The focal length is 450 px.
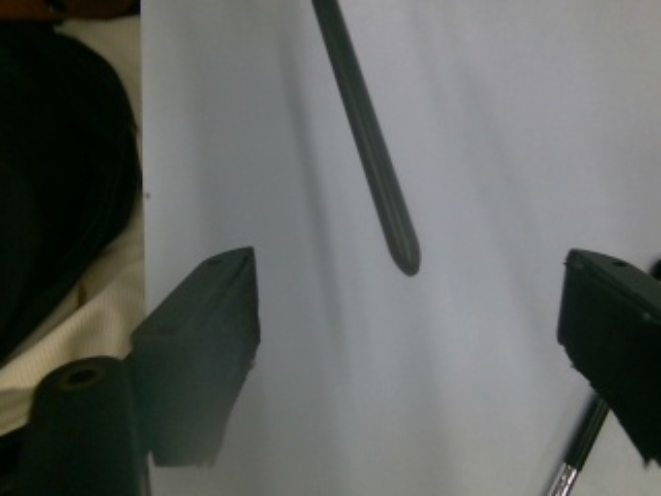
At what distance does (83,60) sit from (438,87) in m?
0.245

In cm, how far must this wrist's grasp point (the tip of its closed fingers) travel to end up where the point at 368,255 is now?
9.3

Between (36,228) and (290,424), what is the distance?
0.561ft

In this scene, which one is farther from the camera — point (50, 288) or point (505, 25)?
point (50, 288)

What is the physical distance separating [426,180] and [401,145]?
0.020m

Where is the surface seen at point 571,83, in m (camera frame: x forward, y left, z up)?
(0.201, -0.113, 0.077)

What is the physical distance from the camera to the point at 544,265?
0.638 ft

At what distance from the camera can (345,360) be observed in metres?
0.201

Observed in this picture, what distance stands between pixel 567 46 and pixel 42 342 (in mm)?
304

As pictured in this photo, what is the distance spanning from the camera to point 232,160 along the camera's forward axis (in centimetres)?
21.4

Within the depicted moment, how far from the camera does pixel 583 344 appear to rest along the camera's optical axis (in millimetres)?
85

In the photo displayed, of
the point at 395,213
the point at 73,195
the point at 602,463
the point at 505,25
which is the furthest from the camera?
the point at 73,195

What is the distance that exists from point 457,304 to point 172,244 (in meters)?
0.133

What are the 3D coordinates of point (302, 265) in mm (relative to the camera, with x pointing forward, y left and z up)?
(206, 12, -8)

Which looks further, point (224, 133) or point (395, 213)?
point (224, 133)

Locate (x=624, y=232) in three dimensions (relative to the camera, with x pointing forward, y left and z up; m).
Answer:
(0.192, -0.133, 0.007)

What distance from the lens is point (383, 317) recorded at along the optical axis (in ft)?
0.658

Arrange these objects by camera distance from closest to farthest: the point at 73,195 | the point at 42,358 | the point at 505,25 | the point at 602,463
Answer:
1. the point at 602,463
2. the point at 505,25
3. the point at 42,358
4. the point at 73,195

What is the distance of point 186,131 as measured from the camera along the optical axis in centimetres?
21.8

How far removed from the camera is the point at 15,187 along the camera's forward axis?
0.247m

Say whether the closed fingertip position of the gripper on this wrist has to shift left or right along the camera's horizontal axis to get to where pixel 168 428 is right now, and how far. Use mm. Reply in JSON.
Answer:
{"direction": "left", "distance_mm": 43}

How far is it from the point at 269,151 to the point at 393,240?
0.411ft

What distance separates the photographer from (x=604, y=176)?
0.195 meters

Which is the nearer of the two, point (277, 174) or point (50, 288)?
point (277, 174)

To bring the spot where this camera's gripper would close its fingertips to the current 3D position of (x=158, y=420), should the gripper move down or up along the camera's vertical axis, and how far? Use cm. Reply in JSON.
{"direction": "down", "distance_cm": 2.0}

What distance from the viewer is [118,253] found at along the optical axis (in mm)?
289

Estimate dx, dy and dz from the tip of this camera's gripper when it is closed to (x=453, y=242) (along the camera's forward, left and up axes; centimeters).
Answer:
(8.9, -3.8, 0.9)
